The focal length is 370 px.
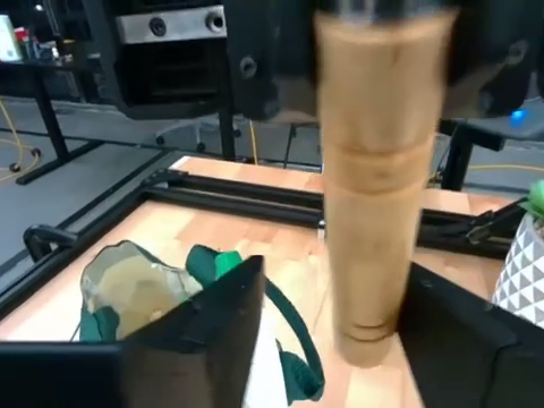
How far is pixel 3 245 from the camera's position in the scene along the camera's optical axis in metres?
1.952

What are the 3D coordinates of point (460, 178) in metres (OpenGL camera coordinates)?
(0.742, 0.100, -1.398)

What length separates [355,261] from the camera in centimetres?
7.4

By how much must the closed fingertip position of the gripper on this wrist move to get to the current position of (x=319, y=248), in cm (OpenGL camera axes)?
(5.0, -4.2, -39.8)

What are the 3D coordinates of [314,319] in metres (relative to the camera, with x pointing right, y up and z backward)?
(0.047, -0.127, -0.401)

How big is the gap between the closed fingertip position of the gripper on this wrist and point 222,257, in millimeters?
94

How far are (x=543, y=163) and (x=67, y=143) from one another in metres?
3.740

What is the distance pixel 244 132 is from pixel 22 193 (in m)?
1.552

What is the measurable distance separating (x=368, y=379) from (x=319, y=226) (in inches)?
9.26

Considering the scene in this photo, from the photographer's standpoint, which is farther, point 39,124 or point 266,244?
point 39,124

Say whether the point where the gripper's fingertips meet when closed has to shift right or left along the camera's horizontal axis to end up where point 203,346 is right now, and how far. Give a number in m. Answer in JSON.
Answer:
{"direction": "left", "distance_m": 0.027}

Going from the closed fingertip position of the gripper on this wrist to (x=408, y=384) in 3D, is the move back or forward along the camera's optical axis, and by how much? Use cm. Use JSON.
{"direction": "forward", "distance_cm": 22.2}

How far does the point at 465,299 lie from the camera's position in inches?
2.92

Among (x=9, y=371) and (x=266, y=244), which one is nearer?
(x=9, y=371)

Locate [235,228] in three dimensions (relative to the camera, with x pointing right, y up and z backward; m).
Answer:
(-0.055, -0.037, -0.556)

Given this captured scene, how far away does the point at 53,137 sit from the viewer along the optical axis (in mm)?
2706

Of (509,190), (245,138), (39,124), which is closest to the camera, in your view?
(509,190)

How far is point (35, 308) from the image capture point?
432 millimetres

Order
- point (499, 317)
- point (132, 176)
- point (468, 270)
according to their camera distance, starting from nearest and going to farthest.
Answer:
point (499, 317)
point (468, 270)
point (132, 176)

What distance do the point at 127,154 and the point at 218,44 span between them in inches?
117.79

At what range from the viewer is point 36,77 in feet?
8.109

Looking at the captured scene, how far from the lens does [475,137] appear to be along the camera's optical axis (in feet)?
2.506

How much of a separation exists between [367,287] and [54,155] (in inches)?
128.32

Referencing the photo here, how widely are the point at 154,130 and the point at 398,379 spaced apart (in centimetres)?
329.7

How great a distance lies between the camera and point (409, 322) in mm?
88

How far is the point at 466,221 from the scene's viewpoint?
0.504 meters

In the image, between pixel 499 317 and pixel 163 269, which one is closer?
pixel 499 317
